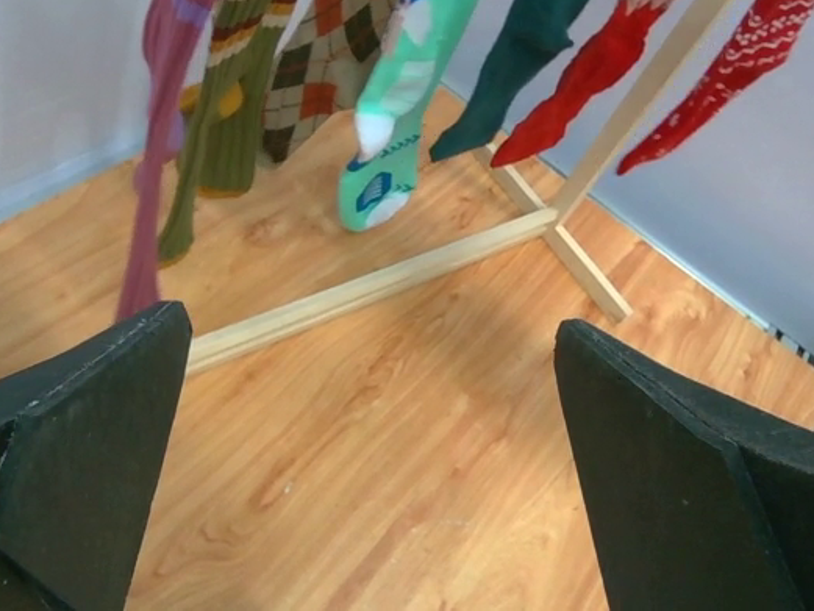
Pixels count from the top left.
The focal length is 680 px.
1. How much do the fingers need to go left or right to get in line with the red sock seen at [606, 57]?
Approximately 17.1 centimetres to the right.
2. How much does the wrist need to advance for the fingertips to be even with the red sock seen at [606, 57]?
Something like 35.6 centimetres.
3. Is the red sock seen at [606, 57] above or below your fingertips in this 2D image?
In the 2D image, the red sock seen at [606, 57] is above the fingertips.
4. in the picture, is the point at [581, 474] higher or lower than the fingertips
The point at [581, 474] is lower in the picture.
